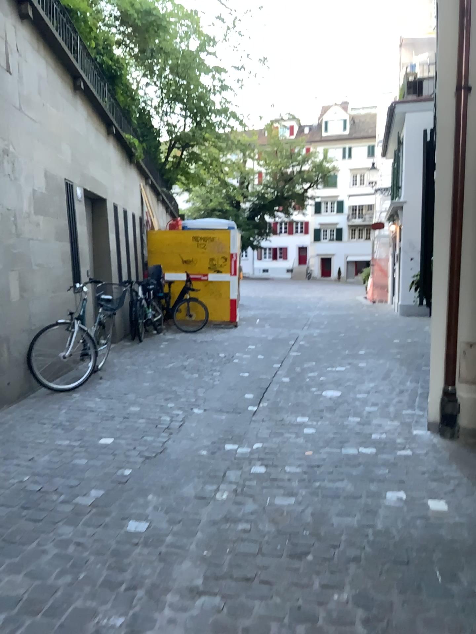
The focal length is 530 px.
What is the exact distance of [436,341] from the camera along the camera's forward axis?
381 centimetres

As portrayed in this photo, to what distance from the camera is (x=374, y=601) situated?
2.00 metres

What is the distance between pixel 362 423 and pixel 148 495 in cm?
199

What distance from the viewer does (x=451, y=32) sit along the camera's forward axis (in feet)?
12.2

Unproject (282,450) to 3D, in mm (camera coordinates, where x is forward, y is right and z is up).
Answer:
(3699, 319, -986)

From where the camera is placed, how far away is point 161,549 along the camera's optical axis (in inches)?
93.3

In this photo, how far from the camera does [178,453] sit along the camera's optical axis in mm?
3633

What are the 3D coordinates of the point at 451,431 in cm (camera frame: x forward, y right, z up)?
(382, 155, -87)

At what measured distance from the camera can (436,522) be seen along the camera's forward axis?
260 cm

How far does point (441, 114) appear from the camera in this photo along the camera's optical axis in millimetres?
3795

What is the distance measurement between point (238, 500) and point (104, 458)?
3.38 ft

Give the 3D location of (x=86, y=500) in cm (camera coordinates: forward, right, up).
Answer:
(282, -80, -102)

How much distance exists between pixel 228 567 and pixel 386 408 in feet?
8.99

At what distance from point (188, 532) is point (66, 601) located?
2.30ft

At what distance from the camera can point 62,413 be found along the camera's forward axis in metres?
4.44

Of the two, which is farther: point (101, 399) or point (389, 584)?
point (101, 399)

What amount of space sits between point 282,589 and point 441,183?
9.62ft

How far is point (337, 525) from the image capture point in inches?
102

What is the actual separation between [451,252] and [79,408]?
327 cm
